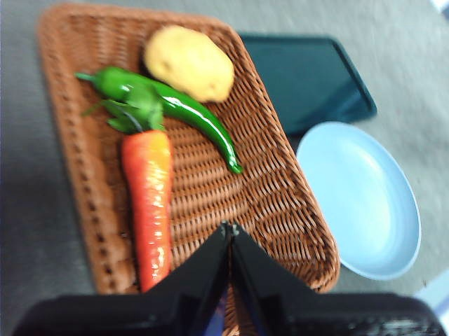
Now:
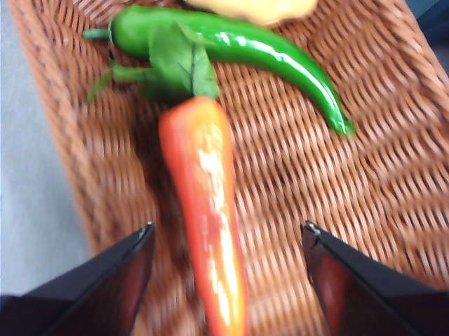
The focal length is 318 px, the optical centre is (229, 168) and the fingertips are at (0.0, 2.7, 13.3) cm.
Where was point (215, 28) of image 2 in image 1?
[169, 94]
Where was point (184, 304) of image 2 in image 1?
[123, 263]
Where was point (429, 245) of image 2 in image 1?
[279, 243]
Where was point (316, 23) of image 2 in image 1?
[224, 107]
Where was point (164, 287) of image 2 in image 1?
[113, 249]
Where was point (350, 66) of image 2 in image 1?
[242, 134]
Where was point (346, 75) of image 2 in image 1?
[239, 139]
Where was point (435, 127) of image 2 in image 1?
[284, 172]
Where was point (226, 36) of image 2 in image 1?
[175, 100]
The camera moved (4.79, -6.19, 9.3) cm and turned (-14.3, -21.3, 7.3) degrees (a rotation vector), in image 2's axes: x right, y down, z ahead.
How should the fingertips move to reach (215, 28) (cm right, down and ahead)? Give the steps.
In image 1: (169, 94)
Lens distortion: small
Without the rotation = (169, 94) rotated by (14.3, 21.3, -7.3) degrees = (274, 5)
Parallax in x = 274 - 215 = 59 px
Pixels from centre = 274 - 229 = 45 px
Depth = (focal length * move right - pixels from centre * move ahead) / parallax = (318 * 4.79 - 45 * 9.3) / 59 = (1523.22 - 418.5) / 59 = 1104.72 / 59 = 18.7 cm
Right of the camera = (x - centre x) * depth / focal length = (215 - 229) * 18.7 / 318 = -0.8 cm
Down from the camera = (y - centre y) * depth / focal length = (28 - 168) * 18.7 / 318 = -8.2 cm
From the fingertips = (right, down, depth) - fingertips = (-0.8, -8.2, 18.7) - (0.0, 2.7, 13.3) = (-0.8, -10.9, 5.4) cm
Between the fingers? no
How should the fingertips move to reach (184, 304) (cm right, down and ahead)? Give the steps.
In image 1: (123, 263)
Lens distortion: small
Without the rotation = (123, 263) rotated by (14.3, 21.3, -7.3) degrees = (254, 182)
Parallax in y = 182 - 304 = -122 px
Pixels from centre = 182 - 168 = 14 px
Depth = (focal length * move down - pixels from centre * move ahead) / parallax = (318 * (-6.19) - 14 * 9.3) / (-122) = (-1968.42 - 130.2) / (-122) = -2098.62 / (-122) = 17.2 cm
Right of the camera = (x - centre x) * depth / focal length = (184 - 229) * 17.2 / 318 = -2.4 cm
Down from the camera = (y - centre y) * depth / focal length = (304 - 168) * 17.2 / 318 = 7.4 cm
From the fingertips = (right, down, depth) - fingertips = (-2.4, 7.4, 17.2) - (0.0, 2.7, 13.3) = (-2.4, 4.7, 3.9) cm
Between the fingers? no
